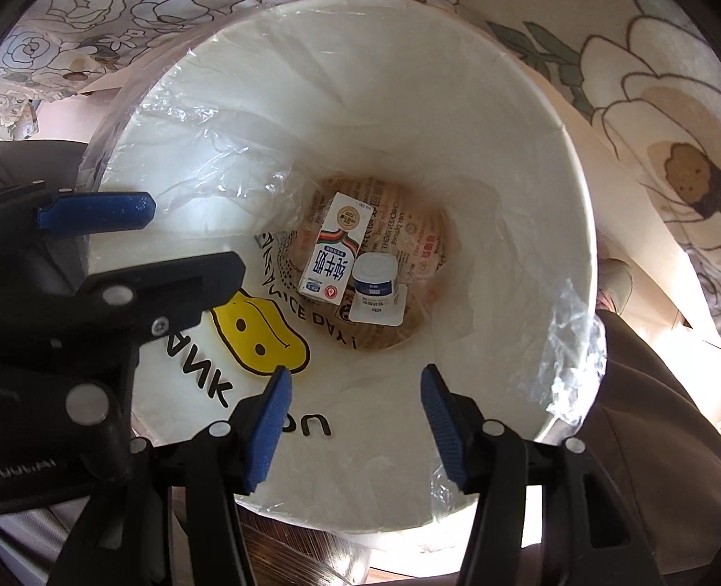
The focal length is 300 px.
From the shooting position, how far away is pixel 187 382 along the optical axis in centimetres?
16.9

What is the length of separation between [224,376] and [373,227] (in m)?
0.243

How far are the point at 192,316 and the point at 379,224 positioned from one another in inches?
12.00

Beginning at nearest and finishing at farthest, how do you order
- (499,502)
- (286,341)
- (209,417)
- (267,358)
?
(499,502), (209,417), (267,358), (286,341)

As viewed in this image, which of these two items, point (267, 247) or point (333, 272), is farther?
point (333, 272)

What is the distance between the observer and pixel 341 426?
19.3 centimetres

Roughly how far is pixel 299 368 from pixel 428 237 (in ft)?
0.717

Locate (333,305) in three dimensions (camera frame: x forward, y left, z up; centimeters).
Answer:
(35.2, 3.2, -1.5)

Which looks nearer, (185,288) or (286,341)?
(185,288)

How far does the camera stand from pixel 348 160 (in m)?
0.259

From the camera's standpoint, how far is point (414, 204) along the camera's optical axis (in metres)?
0.340

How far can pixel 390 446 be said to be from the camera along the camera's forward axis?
0.163 meters

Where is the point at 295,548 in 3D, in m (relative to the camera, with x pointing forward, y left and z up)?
(0.176, 0.054, -0.218)

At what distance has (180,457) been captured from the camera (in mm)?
63

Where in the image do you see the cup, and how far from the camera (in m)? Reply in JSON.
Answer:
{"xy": [375, 287], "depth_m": 0.323}

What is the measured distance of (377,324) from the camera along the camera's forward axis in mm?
344

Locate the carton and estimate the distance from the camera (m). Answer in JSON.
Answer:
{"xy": [333, 257], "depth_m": 0.338}

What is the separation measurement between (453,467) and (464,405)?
2.1 cm

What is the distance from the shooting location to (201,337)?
19.8cm
